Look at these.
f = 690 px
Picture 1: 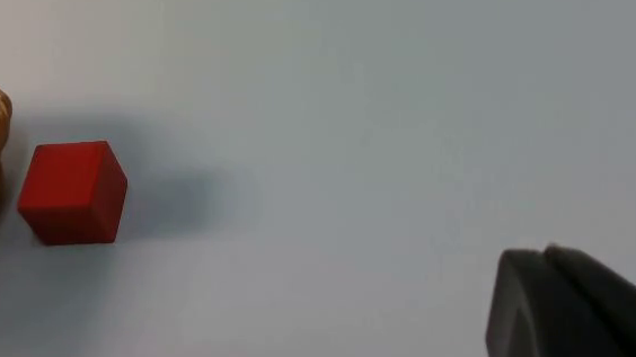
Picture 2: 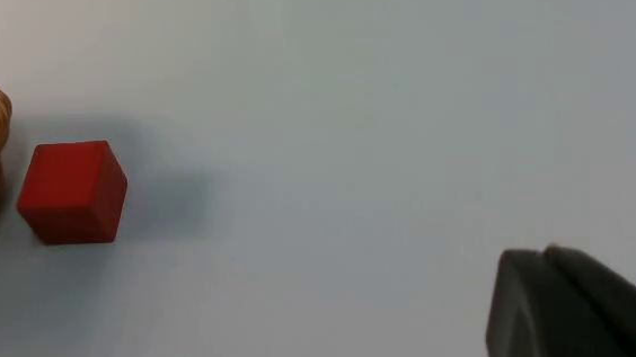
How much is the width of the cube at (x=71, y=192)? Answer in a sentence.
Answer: Side to side, the width of the cube at (x=71, y=192) is about 7 centimetres.
